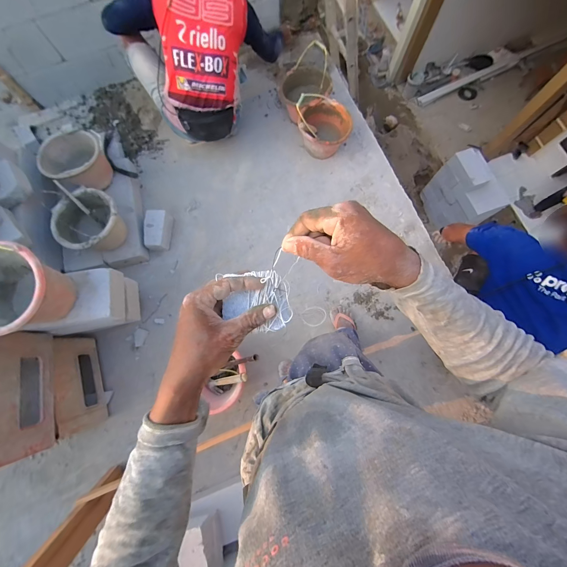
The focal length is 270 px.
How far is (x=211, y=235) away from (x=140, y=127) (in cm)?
93.5

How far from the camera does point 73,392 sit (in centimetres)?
116.8

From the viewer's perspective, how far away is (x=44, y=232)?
4.413 feet

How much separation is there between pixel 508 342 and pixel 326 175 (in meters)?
1.54

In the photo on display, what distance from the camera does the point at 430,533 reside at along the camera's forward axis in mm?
157

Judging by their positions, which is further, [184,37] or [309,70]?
[309,70]

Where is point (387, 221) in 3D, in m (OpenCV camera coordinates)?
(0.631, -0.376, 1.627)

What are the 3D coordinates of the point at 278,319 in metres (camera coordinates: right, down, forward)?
(-0.007, 0.044, 0.327)

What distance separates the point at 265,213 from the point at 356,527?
1494 millimetres

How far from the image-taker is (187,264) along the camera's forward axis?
59.48 inches

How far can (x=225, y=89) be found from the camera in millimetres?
1316

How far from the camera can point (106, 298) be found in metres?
1.05

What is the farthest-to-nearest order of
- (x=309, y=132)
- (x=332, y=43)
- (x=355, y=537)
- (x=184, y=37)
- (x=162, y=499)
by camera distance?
1. (x=332, y=43)
2. (x=309, y=132)
3. (x=184, y=37)
4. (x=162, y=499)
5. (x=355, y=537)

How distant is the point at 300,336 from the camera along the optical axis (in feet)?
4.58

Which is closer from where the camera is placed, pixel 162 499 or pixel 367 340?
pixel 162 499

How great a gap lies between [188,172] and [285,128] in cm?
66.6

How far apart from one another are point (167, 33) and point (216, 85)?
0.877 feet

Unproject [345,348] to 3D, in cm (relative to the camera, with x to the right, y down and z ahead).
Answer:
(15.5, 16.3, 66.7)

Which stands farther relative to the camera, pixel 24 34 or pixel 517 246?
pixel 24 34

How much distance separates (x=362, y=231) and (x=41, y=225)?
1.69 metres

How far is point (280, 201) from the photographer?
5.125 feet

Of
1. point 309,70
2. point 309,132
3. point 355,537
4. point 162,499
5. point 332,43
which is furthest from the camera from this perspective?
point 332,43

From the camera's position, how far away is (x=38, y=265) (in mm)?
862
